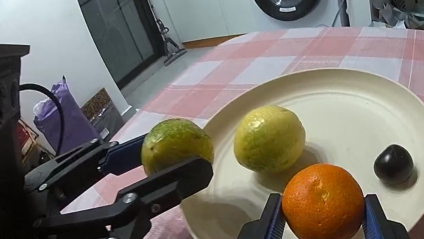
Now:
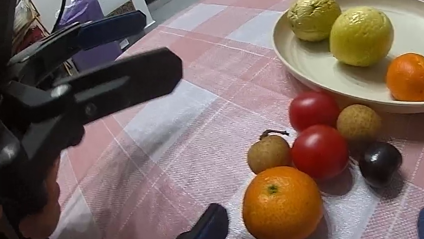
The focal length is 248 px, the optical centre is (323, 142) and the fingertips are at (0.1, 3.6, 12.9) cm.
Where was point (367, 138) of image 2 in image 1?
out of view
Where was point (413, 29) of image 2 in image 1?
[354, 110]
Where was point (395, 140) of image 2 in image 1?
out of view
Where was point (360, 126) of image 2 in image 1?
out of view
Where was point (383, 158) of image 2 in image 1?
out of view
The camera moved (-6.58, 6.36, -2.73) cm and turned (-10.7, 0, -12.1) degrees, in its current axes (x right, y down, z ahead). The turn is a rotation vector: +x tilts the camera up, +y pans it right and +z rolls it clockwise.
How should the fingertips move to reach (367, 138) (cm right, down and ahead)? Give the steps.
In image 1: out of view, so can't triangulate
Estimated depth: about 14.0 cm
Right of the camera = (x - centre x) * depth / focal length = (367 - 323) * 14.0 / 248 = 2.5 cm
Down from the camera = (y - centre y) * depth / focal length = (138 - 142) * 14.0 / 248 = -0.2 cm
Offset = (right, down, depth) - fingertips = (2.5, -0.2, 14.0) - (0.1, 3.6, 12.9) = (2.4, -3.8, 1.1) cm
Would the fingertips close on that exact spot? no
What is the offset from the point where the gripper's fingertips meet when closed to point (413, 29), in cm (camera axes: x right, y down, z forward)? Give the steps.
In image 1: (354, 110)
Lens distortion: too large to triangulate
Estimated depth: about 23.7 cm
Right of the camera: about 9.9 cm
Down from the camera: about -12.3 cm
Offset = (right, down, depth) - fingertips = (9.9, -12.3, 23.7) - (0.1, 3.6, 12.9) = (9.8, -15.9, 10.8) cm
Would the fingertips close on that exact spot? no
